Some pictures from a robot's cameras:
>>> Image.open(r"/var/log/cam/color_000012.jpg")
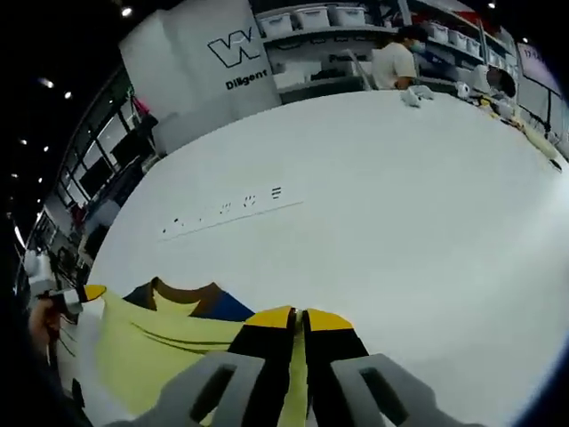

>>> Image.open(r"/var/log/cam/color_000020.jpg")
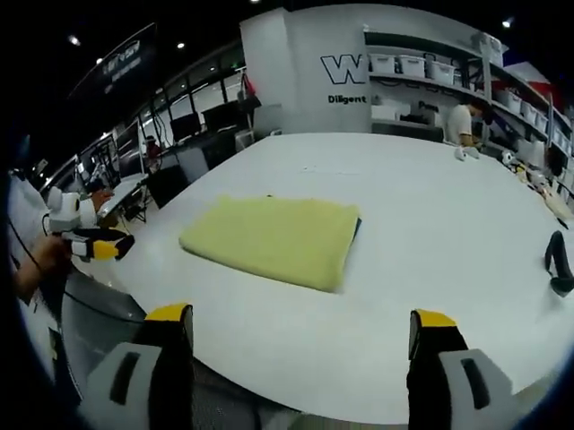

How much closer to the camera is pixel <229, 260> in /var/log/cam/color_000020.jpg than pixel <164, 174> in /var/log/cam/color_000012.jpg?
8.1 in.

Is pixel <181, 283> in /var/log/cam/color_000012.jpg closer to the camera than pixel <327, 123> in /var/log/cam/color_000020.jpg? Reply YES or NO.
YES.

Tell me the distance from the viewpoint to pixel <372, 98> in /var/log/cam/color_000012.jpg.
20.5 in.

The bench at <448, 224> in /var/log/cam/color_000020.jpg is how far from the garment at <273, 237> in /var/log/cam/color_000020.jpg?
15.0 in.

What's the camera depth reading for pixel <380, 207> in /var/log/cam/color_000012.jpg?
8.1 in.

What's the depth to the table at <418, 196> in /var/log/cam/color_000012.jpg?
7.9 in.

